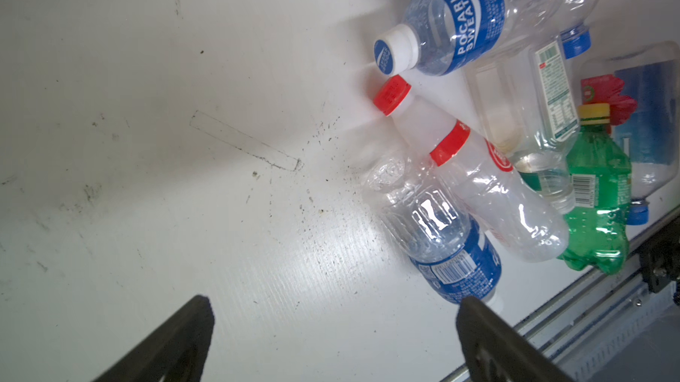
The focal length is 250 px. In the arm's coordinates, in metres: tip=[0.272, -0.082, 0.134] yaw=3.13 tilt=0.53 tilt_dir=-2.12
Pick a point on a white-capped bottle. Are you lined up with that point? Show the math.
White-capped bottle: pixel (464, 21)
Spot straight below the gripper: (293, 228)
Gap right in the picture ~ 0.107 m
Gap up in the picture ~ 0.142 m
Picture right, in the arm's axes = (cos(yaw), sin(yaw)) = (cos(3.13), sin(3.13)) = (-1.000, 0.012)
Picture up, in the arm's axes = (-sin(yaw), cos(yaw)) = (-0.012, -1.000)
Move = gap right * picture right + gap up * picture up = 0.107 * (-1.000, 0.012) + 0.142 * (-0.012, -1.000) = (-0.109, -0.141) m
Goal = tip + move = (0.272, -0.082) + (-0.109, -0.141) = (0.163, -0.223) m
Length of the move = sqrt((-0.109)**2 + (-0.141)**2) = 0.178 m
Lined up (within 0.02 m)? 0.178 >= 0.02, so no
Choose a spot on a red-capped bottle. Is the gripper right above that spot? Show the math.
Red-capped bottle: pixel (467, 164)
Spot straight below the gripper: (293, 228)
Gap right in the picture ~ 0.131 m
Gap up in the picture ~ 0.050 m
Picture right, in the arm's axes = (cos(yaw), sin(yaw)) = (cos(3.13), sin(3.13)) = (-1.000, 0.012)
Picture up, in the arm's axes = (-sin(yaw), cos(yaw)) = (-0.012, -1.000)
Move = gap right * picture right + gap up * picture up = 0.131 * (-1.000, 0.012) + 0.050 * (-0.012, -1.000) = (-0.132, -0.048) m
Goal = tip + move = (0.272, -0.082) + (-0.132, -0.048) = (0.140, -0.130) m
Length of the move = sqrt((-0.132)**2 + (-0.048)**2) = 0.140 m
Lined up (within 0.02 m)? 0.140 >= 0.02, so no
